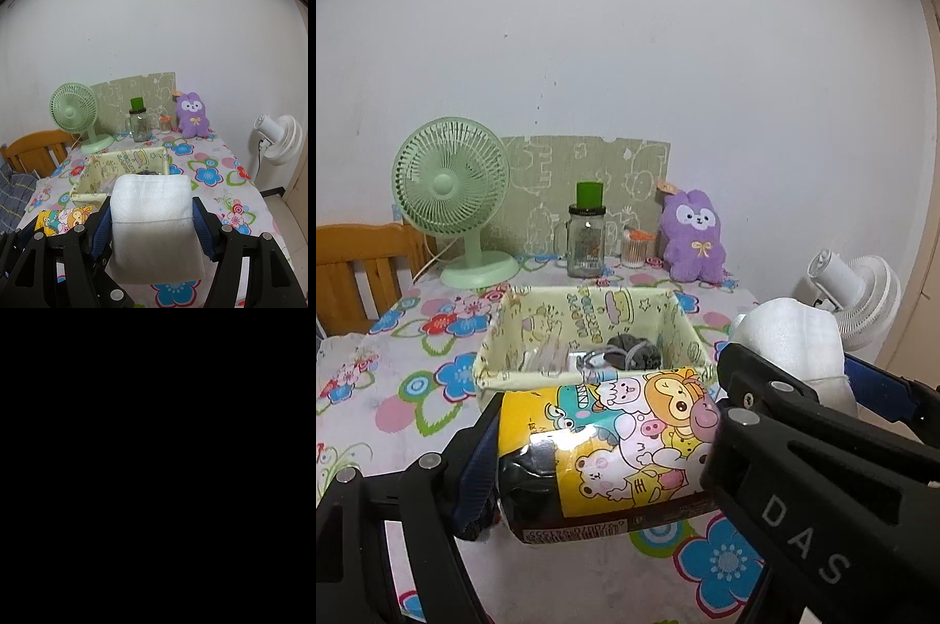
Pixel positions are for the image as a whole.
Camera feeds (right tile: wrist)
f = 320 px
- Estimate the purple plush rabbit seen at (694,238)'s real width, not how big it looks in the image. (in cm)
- 13.0 centimetres, roughly.
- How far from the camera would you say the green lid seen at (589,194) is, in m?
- Close to 0.568 metres.
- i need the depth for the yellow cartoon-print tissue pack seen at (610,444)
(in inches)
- Close to 3.5 inches.
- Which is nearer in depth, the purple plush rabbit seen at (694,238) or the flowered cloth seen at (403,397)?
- The flowered cloth is closer to the camera.
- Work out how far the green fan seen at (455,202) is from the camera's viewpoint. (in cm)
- Maybe 45.3 centimetres.
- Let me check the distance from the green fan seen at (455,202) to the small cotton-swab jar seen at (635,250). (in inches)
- Approximately 15.2 inches.
